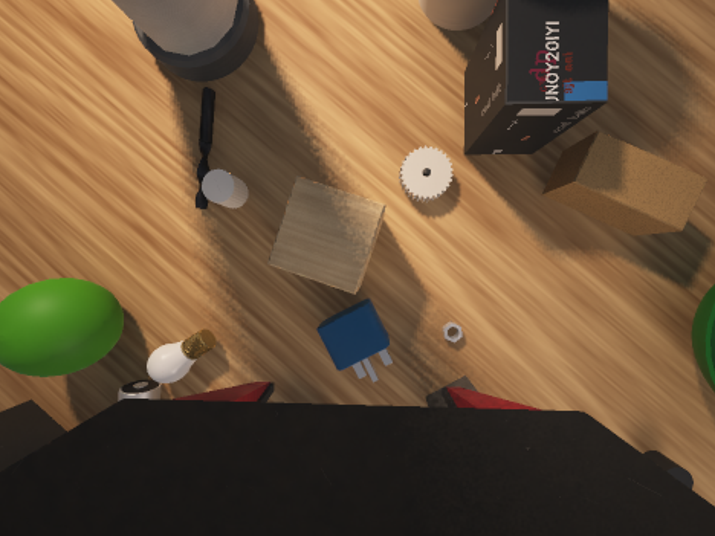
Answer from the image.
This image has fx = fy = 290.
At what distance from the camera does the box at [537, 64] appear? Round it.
15 cm

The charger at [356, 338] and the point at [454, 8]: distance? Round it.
24 cm

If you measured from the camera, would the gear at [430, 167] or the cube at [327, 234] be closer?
The cube

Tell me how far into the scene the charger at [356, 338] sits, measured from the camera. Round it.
20 cm

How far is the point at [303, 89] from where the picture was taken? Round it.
23 cm

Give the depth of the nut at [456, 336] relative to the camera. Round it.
22 cm

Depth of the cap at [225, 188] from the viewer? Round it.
21 cm

